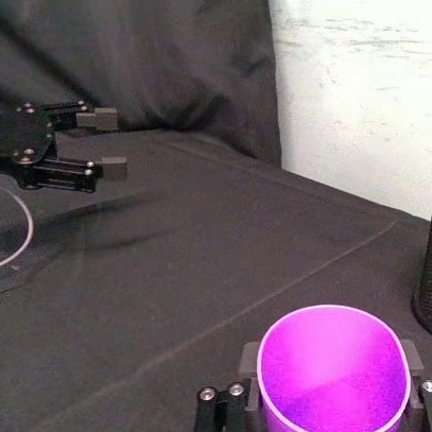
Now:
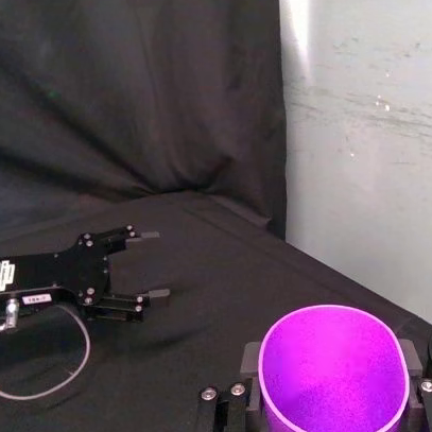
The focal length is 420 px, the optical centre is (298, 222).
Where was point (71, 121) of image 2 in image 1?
[24, 37]
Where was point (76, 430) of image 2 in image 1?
[18, 316]
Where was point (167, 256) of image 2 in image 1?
[134, 176]
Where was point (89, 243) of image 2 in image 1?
[30, 110]
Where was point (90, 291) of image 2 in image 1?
[28, 151]
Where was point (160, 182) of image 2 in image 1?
[129, 116]
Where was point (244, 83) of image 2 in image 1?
[216, 3]
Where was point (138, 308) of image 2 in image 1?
[88, 172]
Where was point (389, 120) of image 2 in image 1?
[372, 42]
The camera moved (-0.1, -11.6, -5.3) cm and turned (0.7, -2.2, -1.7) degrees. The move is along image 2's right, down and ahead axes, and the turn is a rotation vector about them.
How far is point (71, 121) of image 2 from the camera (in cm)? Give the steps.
Same point in image 1: (24, 37)
Lens distortion: small
Corrected for the turn = (24, 37) rotated by (-0.7, 2.2, 1.7) degrees = (53, 40)
Parallax in y = 40 − 121 = -81 px
Pixels from centre = 40 − 222 = -182 px
Depth = (focal length × move down − pixels from centre × move ahead) / parallax = (420 × (-11.6) − (-182) × (-5.3)) / (-81) = (-4872 − 964.6) / (-81) = -5836.6 / (-81) = 72.1 cm
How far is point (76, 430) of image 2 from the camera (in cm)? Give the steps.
Same point in image 1: (18, 316)
Lens distortion: small
Corrected for the turn = (18, 316) rotated by (-0.7, 2.2, 1.7) degrees = (37, 311)
Parallax in y = 311 − 430 = -119 px
Pixels from centre = 311 − 222 = 89 px
Depth = (focal length × move down − pixels from centre × move ahead) / parallax = (420 × (-11.6) − 89 × (-5.3)) / (-119) = (-4872 − (-471.7)) / (-119) = -4400.3 / (-119) = 37.0 cm
